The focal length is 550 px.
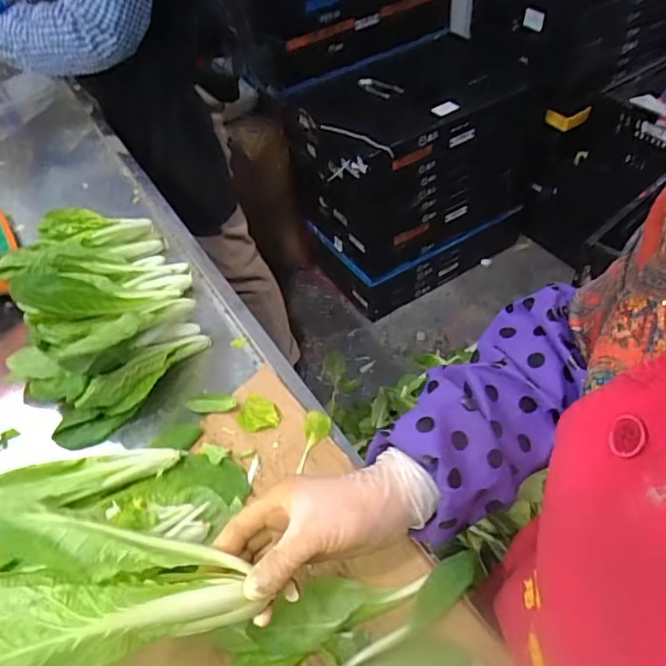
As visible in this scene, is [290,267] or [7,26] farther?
[290,267]

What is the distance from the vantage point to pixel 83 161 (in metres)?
1.03

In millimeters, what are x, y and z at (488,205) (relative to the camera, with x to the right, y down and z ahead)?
(440, -362, 1552)

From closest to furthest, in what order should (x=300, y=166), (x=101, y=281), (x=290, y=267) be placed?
(x=101, y=281), (x=300, y=166), (x=290, y=267)

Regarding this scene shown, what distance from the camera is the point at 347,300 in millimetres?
1671

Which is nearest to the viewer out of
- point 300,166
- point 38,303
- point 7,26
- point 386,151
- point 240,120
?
point 38,303

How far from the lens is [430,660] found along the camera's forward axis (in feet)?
1.32

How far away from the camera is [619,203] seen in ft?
5.53

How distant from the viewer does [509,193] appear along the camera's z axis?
1563mm

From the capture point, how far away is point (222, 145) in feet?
3.67

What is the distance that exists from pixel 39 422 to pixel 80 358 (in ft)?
0.57

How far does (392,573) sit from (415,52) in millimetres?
1436

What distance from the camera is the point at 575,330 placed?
388 millimetres

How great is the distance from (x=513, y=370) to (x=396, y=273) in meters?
1.18

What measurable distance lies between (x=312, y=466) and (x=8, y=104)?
1.20 m

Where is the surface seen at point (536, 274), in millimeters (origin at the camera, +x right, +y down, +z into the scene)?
(657, -189, 1770)

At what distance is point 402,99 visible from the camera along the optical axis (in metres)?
1.39

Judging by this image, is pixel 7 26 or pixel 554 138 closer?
pixel 7 26

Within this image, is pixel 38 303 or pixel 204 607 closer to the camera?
pixel 204 607

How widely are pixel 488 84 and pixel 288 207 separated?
62.2 centimetres

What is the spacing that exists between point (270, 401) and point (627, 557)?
1.229 feet

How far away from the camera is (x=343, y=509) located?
0.36 m

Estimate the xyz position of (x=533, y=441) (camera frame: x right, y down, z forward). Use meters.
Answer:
(0.140, 0.076, 0.383)
